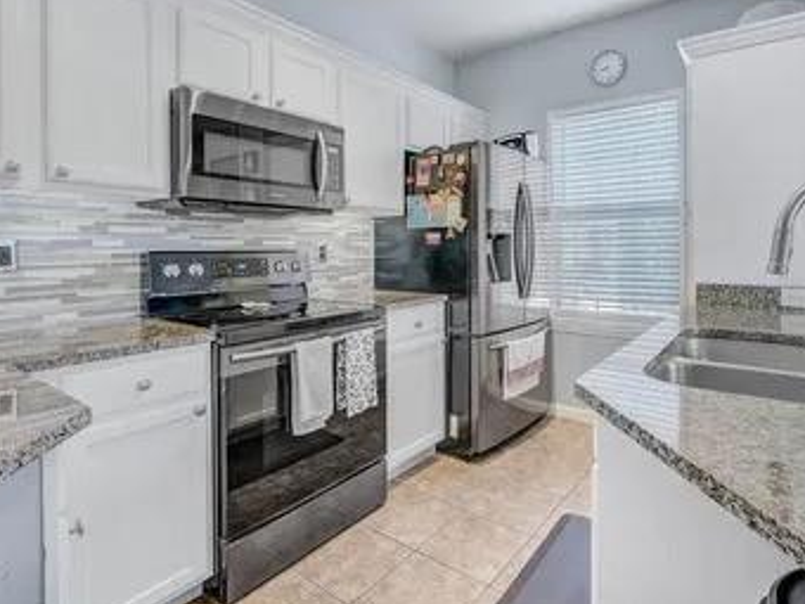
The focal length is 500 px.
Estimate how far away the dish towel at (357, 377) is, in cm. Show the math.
Edge pixels: (355, 330), (357, 415)
Physical size: about 36.9 cm
Size in the image = sqrt((357 - 355)^2 + (415 - 330)^2) = 85 px
Distance = focal length * physical size / size in the image = 500 * 36.9 / 85 = 217.1 cm
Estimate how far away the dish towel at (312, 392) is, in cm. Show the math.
Edge pixels: (313, 339), (313, 432)
Physical size: about 36.6 cm
Size in the image = 432 - 339 = 93 px
Distance = focal length * physical size / size in the image = 500 * 36.6 / 93 = 196.8 cm
